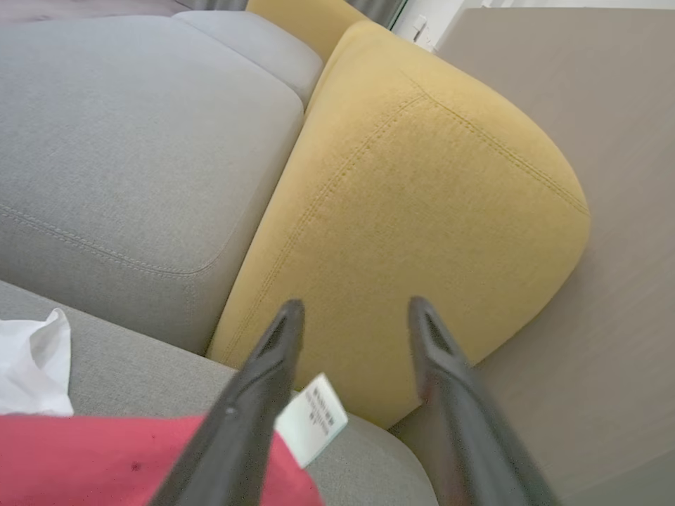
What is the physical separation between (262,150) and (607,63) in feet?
2.112

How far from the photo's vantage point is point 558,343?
377 millimetres

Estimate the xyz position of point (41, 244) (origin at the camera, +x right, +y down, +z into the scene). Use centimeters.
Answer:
(-32.6, -0.9, 38.6)

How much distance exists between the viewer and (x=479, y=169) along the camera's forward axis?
0.293 metres

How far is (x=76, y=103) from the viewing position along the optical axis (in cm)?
53.8

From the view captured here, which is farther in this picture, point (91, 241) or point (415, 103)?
point (91, 241)

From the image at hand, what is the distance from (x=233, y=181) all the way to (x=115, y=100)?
9.01 inches

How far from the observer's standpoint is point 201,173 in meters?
0.587

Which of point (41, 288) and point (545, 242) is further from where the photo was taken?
point (41, 288)

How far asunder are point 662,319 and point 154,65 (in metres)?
1.001

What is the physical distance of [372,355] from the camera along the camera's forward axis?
1.297 feet

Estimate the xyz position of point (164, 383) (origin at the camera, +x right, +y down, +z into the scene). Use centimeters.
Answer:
(-14.9, 11.2, 29.3)

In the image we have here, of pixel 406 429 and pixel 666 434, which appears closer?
pixel 666 434

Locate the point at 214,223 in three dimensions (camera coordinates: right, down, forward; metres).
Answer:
(-0.183, -0.043, 0.528)

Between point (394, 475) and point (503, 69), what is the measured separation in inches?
35.54

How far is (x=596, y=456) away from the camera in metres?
0.289

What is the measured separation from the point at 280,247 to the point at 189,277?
0.510ft

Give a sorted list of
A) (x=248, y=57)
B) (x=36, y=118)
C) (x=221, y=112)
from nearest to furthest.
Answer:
(x=36, y=118) < (x=221, y=112) < (x=248, y=57)

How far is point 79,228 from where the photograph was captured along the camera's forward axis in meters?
0.404

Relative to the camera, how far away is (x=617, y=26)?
526mm

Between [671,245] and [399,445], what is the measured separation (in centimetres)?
35.1

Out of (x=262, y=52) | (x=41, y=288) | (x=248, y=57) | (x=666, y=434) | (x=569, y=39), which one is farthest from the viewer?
(x=262, y=52)

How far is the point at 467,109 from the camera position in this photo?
0.303 m
